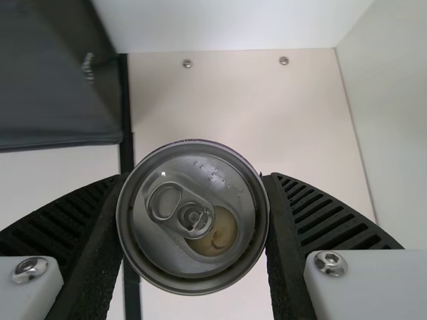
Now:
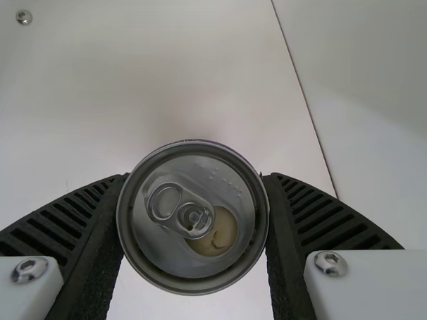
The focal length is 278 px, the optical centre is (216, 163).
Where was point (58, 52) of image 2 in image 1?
[204, 88]
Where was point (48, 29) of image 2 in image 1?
[201, 73]
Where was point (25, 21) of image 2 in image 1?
[188, 65]
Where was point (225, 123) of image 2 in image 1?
[305, 155]
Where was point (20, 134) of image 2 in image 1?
[168, 133]
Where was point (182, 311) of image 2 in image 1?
[257, 283]
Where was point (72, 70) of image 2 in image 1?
[210, 100]
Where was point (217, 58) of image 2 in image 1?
[304, 113]
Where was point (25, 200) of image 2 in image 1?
hidden
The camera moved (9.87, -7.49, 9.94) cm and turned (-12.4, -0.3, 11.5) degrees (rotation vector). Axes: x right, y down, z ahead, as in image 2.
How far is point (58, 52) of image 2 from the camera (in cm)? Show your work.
In image 1: (204, 88)
Lens distortion: small
Corrected for the turn = (204, 88) rotated by (12.4, 0.3, -11.5) degrees = (182, 23)
Parallax in x = 182 - 58 = 124 px
Pixels from centre = 182 - 216 = -34 px
Depth = (focal length * move right - pixels from centre * move ahead) / parallax = (278 * 9.87 - (-34) * 9.94) / 124 = (2743.86 - (-337.96)) / 124 = 3081.82 / 124 = 24.9 cm
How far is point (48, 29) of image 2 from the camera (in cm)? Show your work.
In image 1: (201, 73)
Lens distortion: small
Corrected for the turn = (201, 73) rotated by (12.4, 0.3, -11.5) degrees = (175, 6)
Parallax in x = 175 - 48 = 127 px
Pixels from centre = 175 - 216 = -41 px
Depth = (focal length * move right - pixels from centre * move ahead) / parallax = (278 * 9.87 - (-41) * 9.94) / 127 = (2743.86 - (-407.54)) / 127 = 3151.4 / 127 = 24.8 cm
